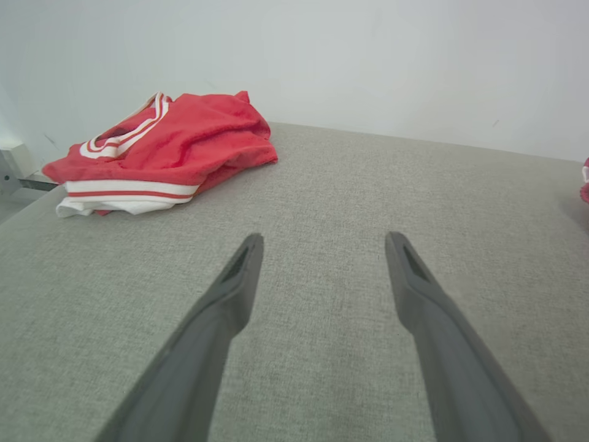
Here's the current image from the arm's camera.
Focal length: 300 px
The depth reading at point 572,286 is 0.195 m.
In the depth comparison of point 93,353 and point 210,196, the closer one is point 93,353.
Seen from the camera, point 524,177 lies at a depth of 0.321 m.
